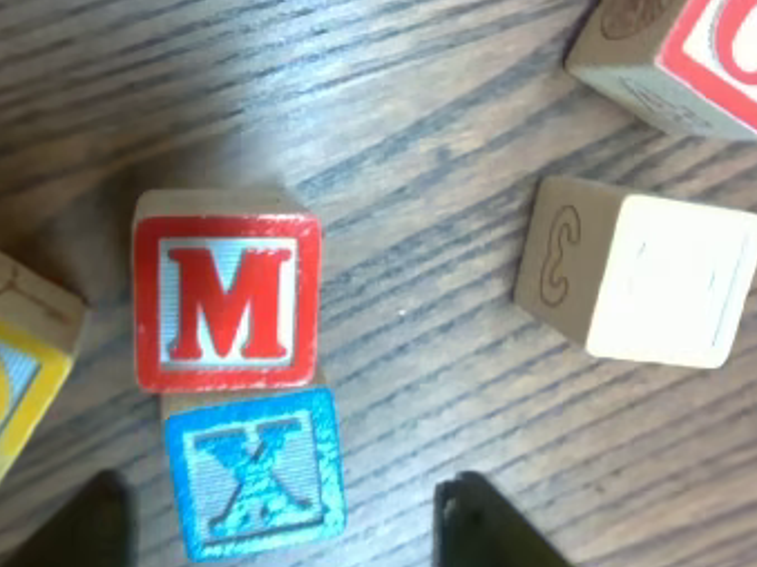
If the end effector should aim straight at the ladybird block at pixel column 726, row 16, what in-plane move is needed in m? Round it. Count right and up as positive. [0.08, 0.05]
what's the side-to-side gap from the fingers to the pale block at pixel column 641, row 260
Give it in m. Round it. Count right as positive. 0.06
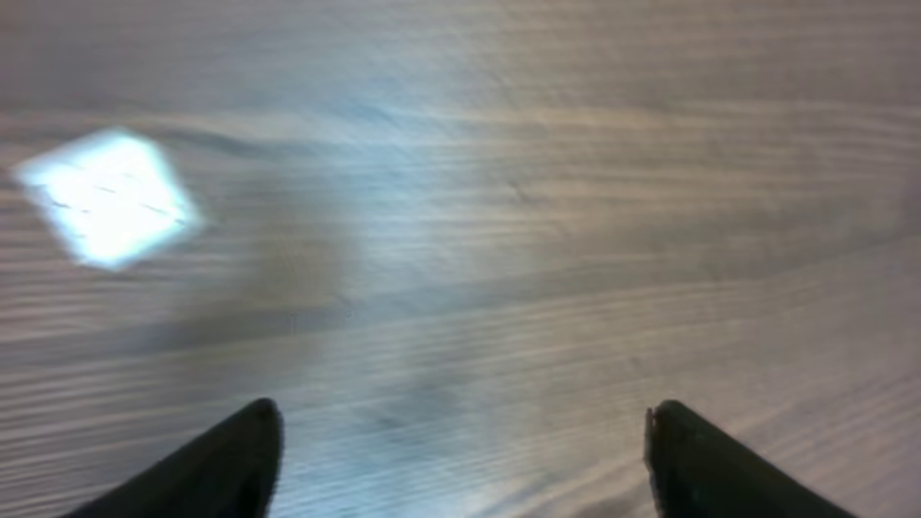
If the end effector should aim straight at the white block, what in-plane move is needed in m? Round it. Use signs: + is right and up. [-0.10, 0.03]
